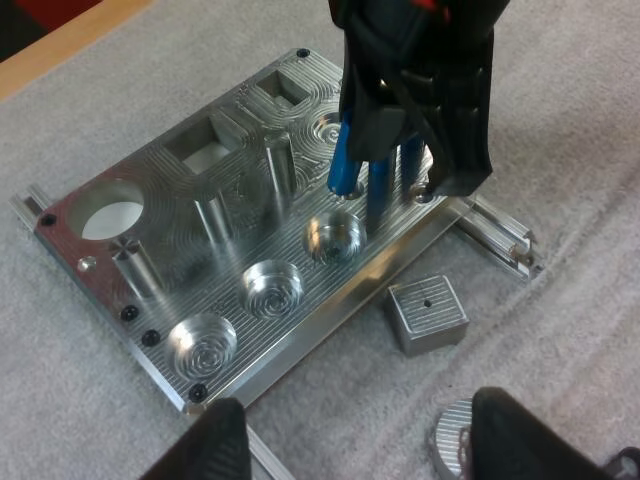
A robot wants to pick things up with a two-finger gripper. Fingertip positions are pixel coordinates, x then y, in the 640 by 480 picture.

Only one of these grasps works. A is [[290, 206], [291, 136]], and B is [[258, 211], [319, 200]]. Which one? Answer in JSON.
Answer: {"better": "A", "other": "misses"}

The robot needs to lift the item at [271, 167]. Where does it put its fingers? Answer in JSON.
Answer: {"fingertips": [[253, 176], [311, 166]]}

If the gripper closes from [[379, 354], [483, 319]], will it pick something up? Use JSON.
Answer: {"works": true}

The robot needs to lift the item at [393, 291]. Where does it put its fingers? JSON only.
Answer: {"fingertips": [[385, 348], [459, 292]]}

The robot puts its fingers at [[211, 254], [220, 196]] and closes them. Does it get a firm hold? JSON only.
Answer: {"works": true}

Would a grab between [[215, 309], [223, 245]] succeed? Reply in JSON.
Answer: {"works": false, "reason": "misses"}

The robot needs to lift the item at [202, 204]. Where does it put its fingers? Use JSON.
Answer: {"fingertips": [[196, 242], [240, 212]]}

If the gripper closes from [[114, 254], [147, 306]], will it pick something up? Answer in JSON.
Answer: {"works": true}

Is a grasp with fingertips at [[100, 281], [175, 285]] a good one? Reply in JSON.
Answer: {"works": true}

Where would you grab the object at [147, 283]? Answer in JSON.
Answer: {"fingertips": [[101, 281], [179, 267]]}

